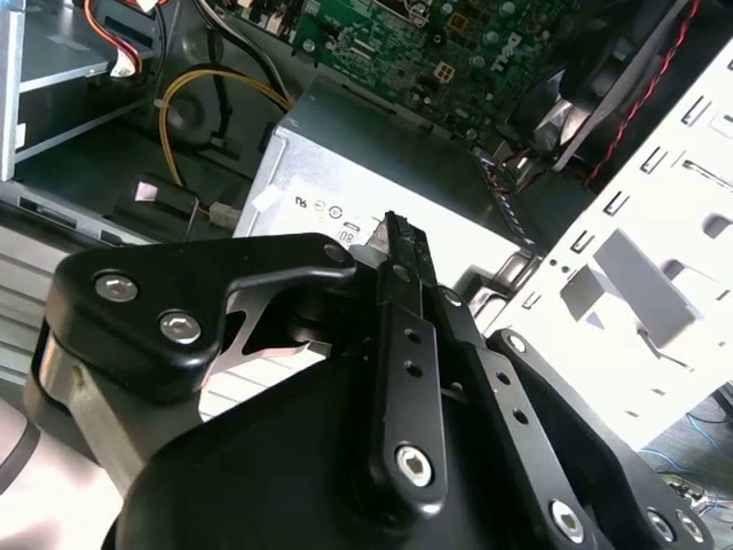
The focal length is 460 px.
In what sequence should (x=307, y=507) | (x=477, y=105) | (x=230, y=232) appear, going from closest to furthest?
(x=307, y=507) → (x=230, y=232) → (x=477, y=105)

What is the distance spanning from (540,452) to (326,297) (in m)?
0.059

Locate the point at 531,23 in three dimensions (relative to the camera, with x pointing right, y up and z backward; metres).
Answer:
(0.110, 0.163, -0.295)

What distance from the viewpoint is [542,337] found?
0.452m

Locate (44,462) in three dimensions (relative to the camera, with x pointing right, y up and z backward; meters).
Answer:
(-0.292, -0.174, -0.408)

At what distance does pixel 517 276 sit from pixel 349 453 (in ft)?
0.590

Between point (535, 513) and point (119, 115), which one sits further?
point (119, 115)

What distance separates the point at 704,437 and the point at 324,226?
2.064 metres

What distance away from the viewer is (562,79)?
23.0 centimetres

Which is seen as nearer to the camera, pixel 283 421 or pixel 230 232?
pixel 283 421

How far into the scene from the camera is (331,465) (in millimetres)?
68

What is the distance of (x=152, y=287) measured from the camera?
0.079 meters

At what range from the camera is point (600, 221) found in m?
0.201

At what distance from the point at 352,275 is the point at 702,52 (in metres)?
0.167

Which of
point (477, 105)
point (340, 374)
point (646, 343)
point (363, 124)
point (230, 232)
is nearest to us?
point (340, 374)

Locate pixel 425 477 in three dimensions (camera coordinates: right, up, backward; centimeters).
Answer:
(0.9, -2.9, -6.4)

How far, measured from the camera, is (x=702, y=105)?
173mm

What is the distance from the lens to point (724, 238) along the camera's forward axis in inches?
14.58

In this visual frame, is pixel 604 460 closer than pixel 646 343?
Yes

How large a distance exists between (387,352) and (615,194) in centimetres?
15.7

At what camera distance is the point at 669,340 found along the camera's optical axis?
26.9 cm

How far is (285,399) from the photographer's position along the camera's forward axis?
7.6 cm

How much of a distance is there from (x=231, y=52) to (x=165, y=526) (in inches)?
13.09
